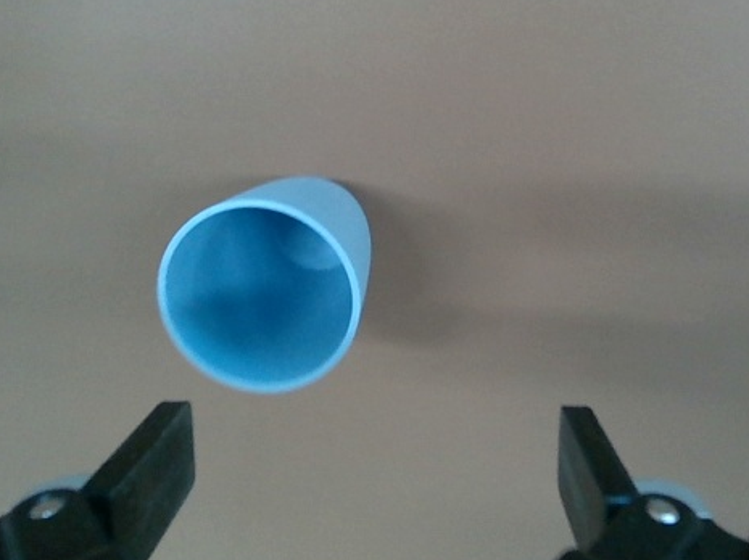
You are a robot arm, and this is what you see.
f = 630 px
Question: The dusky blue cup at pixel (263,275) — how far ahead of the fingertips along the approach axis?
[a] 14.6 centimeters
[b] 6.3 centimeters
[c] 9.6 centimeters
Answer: a

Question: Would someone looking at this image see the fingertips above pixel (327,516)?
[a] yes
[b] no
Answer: a

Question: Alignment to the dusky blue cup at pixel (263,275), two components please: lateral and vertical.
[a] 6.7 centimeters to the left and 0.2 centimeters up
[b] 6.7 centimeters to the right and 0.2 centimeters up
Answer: a

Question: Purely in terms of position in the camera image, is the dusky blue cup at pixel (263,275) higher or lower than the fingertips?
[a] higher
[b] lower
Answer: a

